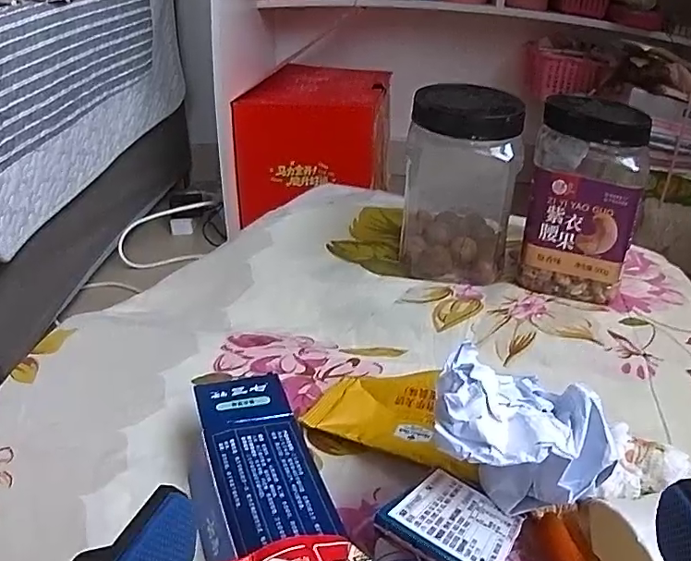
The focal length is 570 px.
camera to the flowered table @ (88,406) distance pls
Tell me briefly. From the lens, the flowered table @ (88,406) is about 0.376 m away.
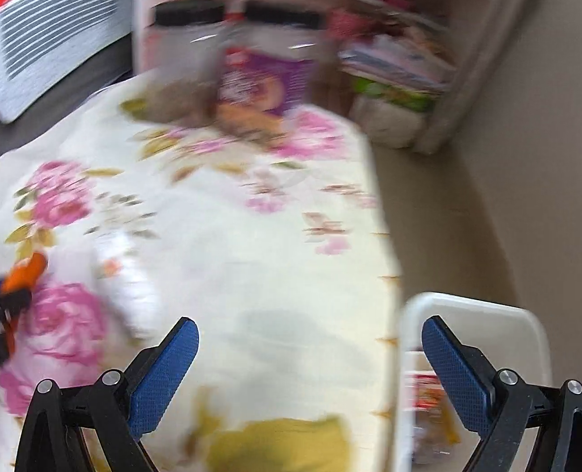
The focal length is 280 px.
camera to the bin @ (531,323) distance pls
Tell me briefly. From the lens, the bin @ (531,323) is about 0.228 m away.
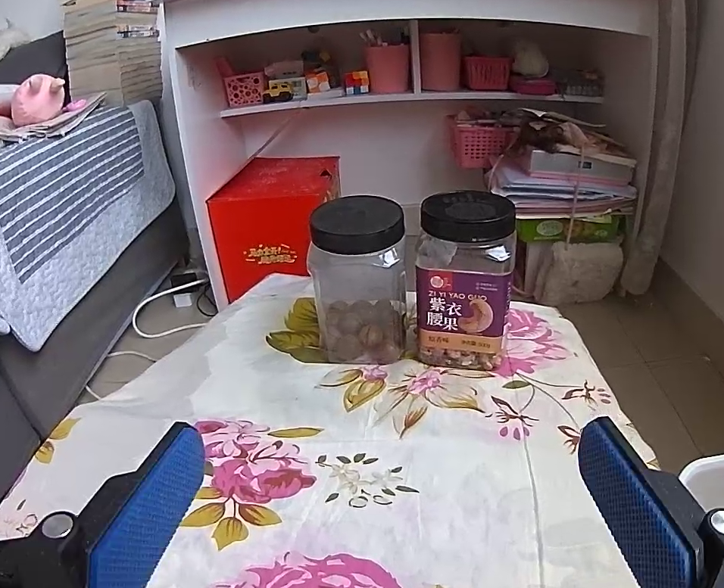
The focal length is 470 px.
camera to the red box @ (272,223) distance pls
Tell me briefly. From the lens, the red box @ (272,223) is about 0.995 m away.
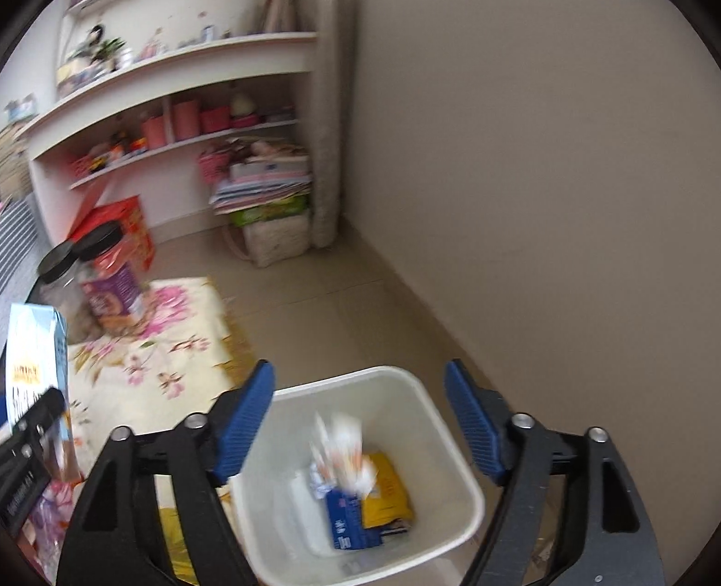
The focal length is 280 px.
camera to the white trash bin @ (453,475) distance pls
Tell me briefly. From the lens, the white trash bin @ (453,475) is about 0.237 m away.
